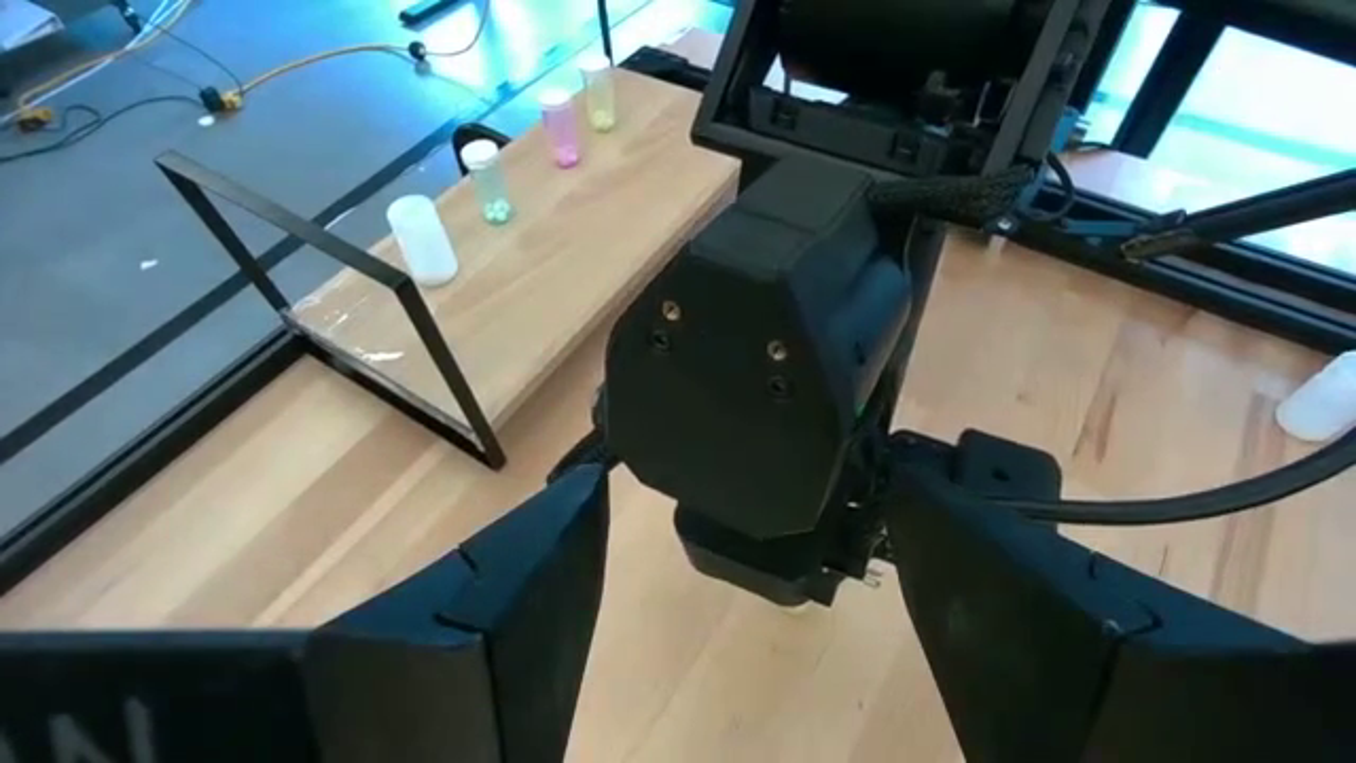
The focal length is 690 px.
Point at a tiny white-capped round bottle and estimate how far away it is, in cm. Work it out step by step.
Pixel: (477, 151)
Edge pixels: (474, 140), (505, 221)
Size in the image = √((505 − 474)² + (221 − 140)²) = 87 px
Physical size ≈ 6.5 cm
Distance from the camera = focal length × physical size / size in the image = 690 × 6.5 / 87 = 51.6 cm
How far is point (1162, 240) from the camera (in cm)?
51.6
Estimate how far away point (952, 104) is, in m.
0.168
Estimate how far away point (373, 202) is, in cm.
198.0
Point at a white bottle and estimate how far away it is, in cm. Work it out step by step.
Pixel: (412, 213)
Edge pixels: (405, 195), (440, 284)
Size in the image = √((440 − 405)² + (284 − 195)²) = 96 px
Physical size ≈ 6.7 cm
Distance from the camera = focal length × physical size / size in the image = 690 × 6.7 / 96 = 48.2 cm
